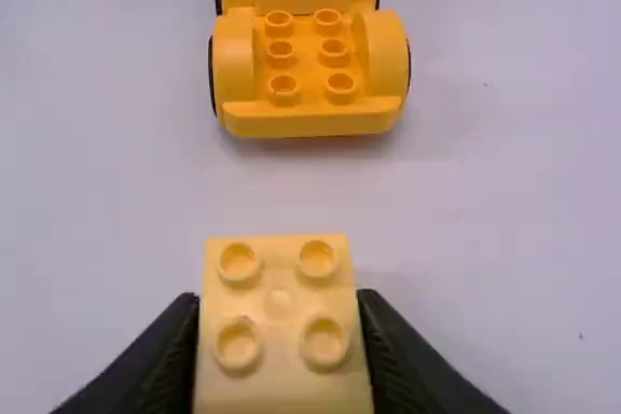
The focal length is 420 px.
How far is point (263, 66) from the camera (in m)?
0.127
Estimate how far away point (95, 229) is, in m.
0.119
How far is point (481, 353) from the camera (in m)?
0.098
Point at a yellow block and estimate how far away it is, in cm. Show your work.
Location: (322, 73)
Edges: (214, 74), (408, 70)
Span in pixels = √((408 − 214)² + (74 − 70)²) = 194 px
Real span ≈ 5.5 cm
Distance from the camera = focal length × real span ÷ span in pixels = 420 × 5.5 ÷ 194 = 11.9 cm
